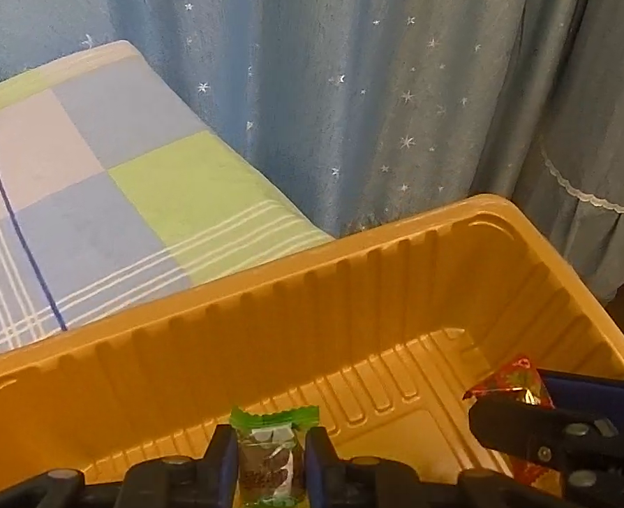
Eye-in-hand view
Prompt: What's the range from the camera to the spot at pixel <25, 390>, in millimeters?
Response: 179 mm

Prompt: how far away is the spot at pixel <144, 194> from the camera in this shot
I need it in millimeters.
Response: 336 mm

Prompt: Can you tell me which is farther away, the spot at pixel <12, 0> or the spot at pixel <349, 419>?
Response: The spot at pixel <12, 0>

Prompt: Depth reading at the spot at pixel <159, 441>, in millimeters?
Response: 222 mm

